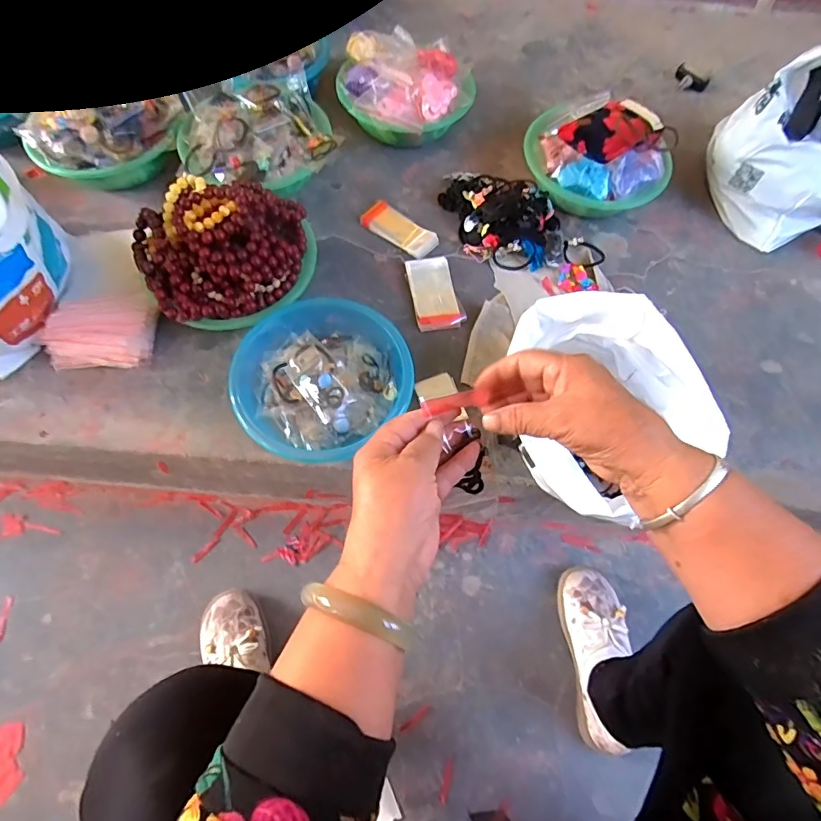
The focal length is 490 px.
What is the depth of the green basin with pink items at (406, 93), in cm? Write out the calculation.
Edges: (335, 87), (476, 87)
Physical span ≈ 25.1 cm
Span in pixels = 476 - 335 = 141 px
Distance from the camera = focal length * physical span / span in pixels = 490 * 25.1 / 141 = 87.2 cm
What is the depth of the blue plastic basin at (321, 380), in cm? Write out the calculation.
Edges: (228, 380), (415, 380)
Physical span ≈ 24.9 cm
Span in pixels = 415 - 228 = 187 px
Distance from the camera = focal length * physical span / span in pixels = 490 * 24.9 / 187 = 65.2 cm
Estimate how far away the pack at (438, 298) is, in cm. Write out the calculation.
Edges: (427, 258), (443, 329)
Physical span ≈ 11.1 cm
Span in pixels = sqrt((443 - 427)^2 + (329 - 258)^2) = 73 px
Distance from the camera = focal length * physical span / span in pixels = 490 * 11.1 / 73 = 74.5 cm
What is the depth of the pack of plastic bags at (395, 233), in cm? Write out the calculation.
Edges: (367, 209), (432, 250)
Physical span ≈ 12.6 cm
Span in pixels = sqrt((432 - 367)^2 + (250 - 209)^2) = 77 px
Distance from the camera = focal length * physical span / span in pixels = 490 * 12.6 / 77 = 80.2 cm
